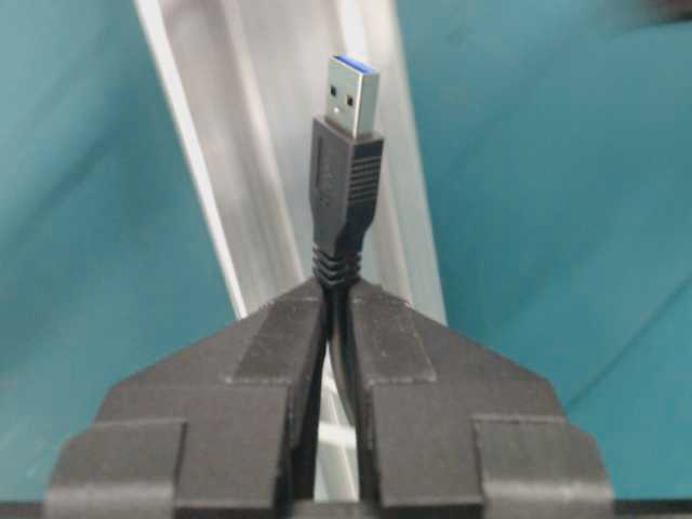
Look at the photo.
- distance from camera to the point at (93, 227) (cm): 19.9
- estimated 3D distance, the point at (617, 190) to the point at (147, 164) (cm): 15.8
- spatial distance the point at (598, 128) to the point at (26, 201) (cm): 17.9
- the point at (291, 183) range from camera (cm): 18.7
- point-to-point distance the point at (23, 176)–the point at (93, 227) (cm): 2.3
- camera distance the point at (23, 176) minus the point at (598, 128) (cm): -4.3
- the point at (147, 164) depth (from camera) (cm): 19.8
